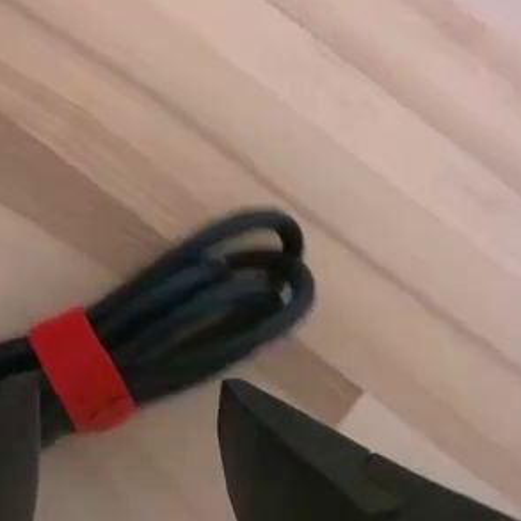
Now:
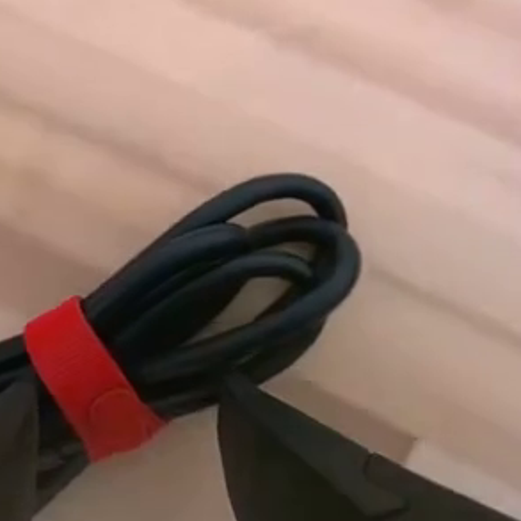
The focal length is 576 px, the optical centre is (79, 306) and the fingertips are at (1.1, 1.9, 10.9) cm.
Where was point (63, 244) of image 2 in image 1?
[99, 182]
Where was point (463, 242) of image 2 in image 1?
[426, 237]
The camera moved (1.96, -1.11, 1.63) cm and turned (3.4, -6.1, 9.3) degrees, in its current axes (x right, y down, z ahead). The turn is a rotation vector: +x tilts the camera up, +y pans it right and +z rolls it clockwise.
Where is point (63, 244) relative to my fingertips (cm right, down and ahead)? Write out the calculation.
In image 1: (99, 182)
Lens distortion: small
With the camera's turn undone = (99, 182) rotated by (-3.4, 6.1, -9.3) degrees = (142, 210)
Disparity in x = 142 - 63 = 79 px
Pixels from centre = 142 - 79 = 63 px
Depth = (focal length * move right - pixels from centre * move ahead) / disparity = (576 * 1.96 - 63 * 1.63) / 79 = (1128.96 - 102.69) / 79 = 1026.27 / 79 = 13.0 cm
Right of the camera = (x - centre x) * depth / focal length = (63 - 79) * 13.0 / 576 = -0.4 cm
Down from the camera = (y - centre y) * depth / focal length = (244 - 306) * 13.0 / 576 = -1.4 cm
From the fingertips = (right, down, depth) - fingertips = (-0.4, -1.4, 13.0) - (1.1, 1.9, 10.9) = (-1.5, -3.3, 2.1) cm
Between the fingers? no
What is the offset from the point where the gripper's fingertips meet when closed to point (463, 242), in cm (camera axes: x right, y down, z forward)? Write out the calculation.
In image 1: (426, 237)
Lens distortion: small
With the camera's turn undone = (426, 237) rotated by (-3.4, 6.1, -9.3) degrees = (497, 204)
Disparity in y = 204 - 242 = -38 px
Pixels from centre = 204 - 306 = -102 px
Depth = (focal length * move down - pixels from centre * move ahead) / disparity = (576 * (-1.11) - (-102) * 1.63) / (-38) = (-639.36 - (-166.26)) / (-38) = -473.1 / (-38) = 12.5 cm
Right of the camera = (x - centre x) * depth / focal length = (463 - 79) * 12.5 / 576 = 8.3 cm
Down from the camera = (y - centre y) * depth / focal length = (242 - 306) * 12.5 / 576 = -1.4 cm
From the fingertips = (right, down, depth) - fingertips = (8.3, -1.4, 12.5) - (1.1, 1.9, 10.9) = (7.2, -3.3, 1.6) cm
Between the fingers? no
